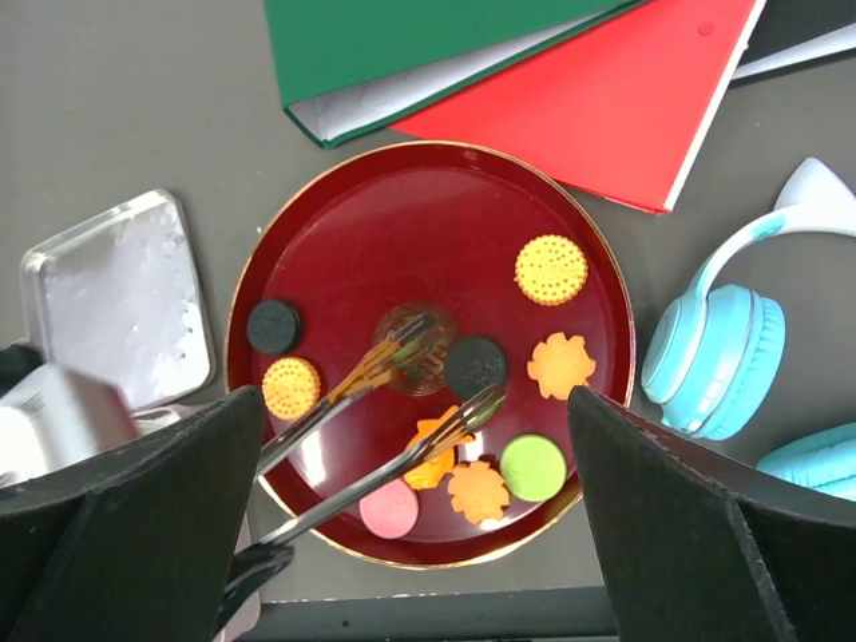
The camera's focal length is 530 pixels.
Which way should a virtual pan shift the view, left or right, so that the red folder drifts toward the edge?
left

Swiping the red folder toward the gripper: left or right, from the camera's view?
left

